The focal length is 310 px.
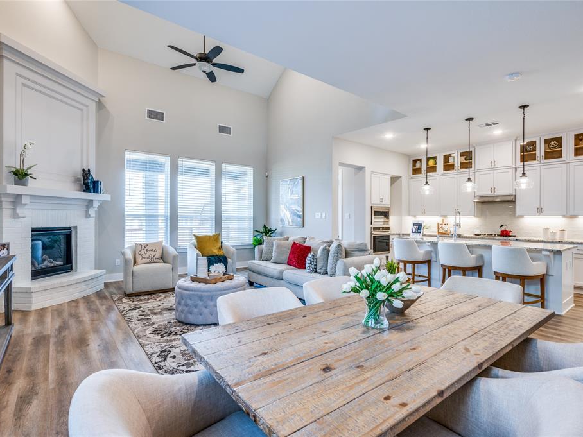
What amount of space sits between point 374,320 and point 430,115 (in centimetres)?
419

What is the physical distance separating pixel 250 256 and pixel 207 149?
9.07 feet

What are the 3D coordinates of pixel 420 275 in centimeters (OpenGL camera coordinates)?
(211, -93, -504)

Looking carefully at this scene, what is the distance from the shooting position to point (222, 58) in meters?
6.76

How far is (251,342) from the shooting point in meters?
1.26

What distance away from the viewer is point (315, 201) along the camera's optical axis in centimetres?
639

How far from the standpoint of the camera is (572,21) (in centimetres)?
242

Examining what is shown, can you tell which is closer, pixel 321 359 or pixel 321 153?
pixel 321 359

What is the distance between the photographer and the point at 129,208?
608 cm

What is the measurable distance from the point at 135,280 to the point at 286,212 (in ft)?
11.5

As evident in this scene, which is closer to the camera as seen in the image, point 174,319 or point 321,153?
point 174,319

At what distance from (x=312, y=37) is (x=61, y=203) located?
4.48 meters

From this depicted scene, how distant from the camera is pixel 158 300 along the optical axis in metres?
4.51

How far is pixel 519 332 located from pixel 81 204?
5.92 meters

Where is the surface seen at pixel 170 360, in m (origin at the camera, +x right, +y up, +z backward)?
(-1.03, -1.21, -2.64)

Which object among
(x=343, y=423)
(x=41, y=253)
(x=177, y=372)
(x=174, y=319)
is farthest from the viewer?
(x=41, y=253)

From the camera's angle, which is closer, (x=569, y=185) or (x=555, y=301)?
(x=555, y=301)

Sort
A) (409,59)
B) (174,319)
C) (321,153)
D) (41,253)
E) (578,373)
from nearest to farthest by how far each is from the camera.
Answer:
(578,373) → (409,59) → (174,319) → (41,253) → (321,153)

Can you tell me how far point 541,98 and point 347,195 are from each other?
374 centimetres

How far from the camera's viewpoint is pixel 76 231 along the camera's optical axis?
16.7 ft

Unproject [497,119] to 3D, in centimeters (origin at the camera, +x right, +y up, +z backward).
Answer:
(325, 156, -486)

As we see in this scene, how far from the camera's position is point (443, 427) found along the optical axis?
118cm

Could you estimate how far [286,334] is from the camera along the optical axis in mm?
1350
